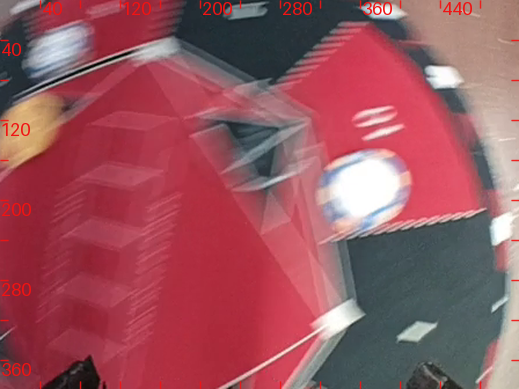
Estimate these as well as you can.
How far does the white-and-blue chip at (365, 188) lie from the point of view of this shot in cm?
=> Maybe 21.3 cm.
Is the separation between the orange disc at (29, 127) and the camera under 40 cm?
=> Yes.
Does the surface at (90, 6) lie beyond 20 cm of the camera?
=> Yes.
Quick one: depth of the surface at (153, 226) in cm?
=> About 22.8 cm.
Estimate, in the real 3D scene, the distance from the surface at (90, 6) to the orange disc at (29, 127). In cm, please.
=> roughly 10.8 cm
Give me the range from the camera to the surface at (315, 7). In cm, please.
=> Close to 23.6 cm.
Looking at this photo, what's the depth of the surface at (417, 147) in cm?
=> 21.3 cm, roughly.
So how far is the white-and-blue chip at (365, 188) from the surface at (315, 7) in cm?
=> Looks like 12.4 cm.
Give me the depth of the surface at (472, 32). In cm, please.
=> It's roughly 22.1 cm from the lens.
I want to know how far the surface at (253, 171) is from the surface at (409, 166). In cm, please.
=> It's about 9.0 cm.
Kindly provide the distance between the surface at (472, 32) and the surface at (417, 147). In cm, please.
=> Straight line: 9.7 cm.
